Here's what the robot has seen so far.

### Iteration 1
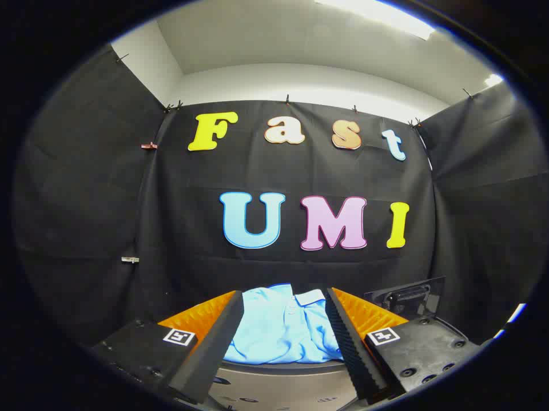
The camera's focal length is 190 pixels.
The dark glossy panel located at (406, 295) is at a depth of 41.5 centimeters.
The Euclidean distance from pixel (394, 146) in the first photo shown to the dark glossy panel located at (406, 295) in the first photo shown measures 109.8 centimeters.

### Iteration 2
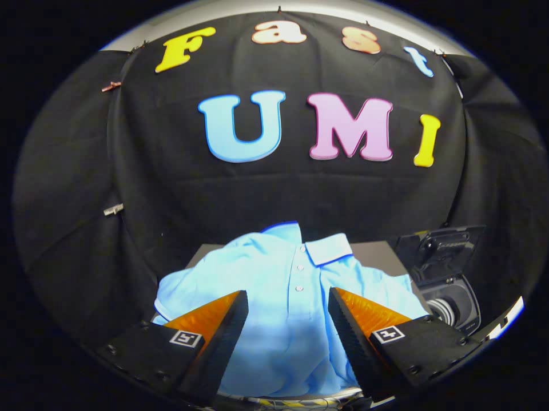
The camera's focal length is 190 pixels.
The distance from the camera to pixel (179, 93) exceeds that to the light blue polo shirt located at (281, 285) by 32.6 centimeters.
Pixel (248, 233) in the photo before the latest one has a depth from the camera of 90.3 centimeters.

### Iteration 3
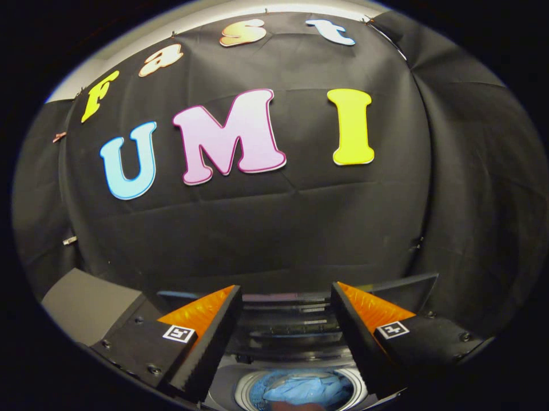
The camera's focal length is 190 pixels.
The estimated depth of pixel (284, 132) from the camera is 54.7 centimeters.

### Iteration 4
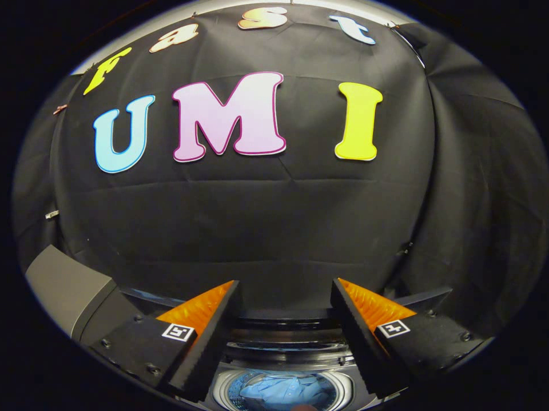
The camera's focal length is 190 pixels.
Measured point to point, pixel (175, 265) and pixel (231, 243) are 29.4 centimeters apart.
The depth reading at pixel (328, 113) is 49.3 centimeters.
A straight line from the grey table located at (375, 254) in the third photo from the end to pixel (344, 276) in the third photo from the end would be 11.8 centimeters long.
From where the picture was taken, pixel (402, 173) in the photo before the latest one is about 56.6 centimeters away.
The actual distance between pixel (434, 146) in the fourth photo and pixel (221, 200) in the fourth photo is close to 85.1 centimeters.
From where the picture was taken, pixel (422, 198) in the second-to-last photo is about 58.6 centimeters away.
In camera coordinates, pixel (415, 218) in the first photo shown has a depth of 93.2 centimeters.
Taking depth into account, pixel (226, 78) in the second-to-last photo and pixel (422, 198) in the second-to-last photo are 90.6 centimeters apart.
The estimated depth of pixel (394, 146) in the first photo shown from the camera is 104.0 centimeters.
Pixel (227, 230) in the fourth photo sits 62.6 centimeters from the camera.
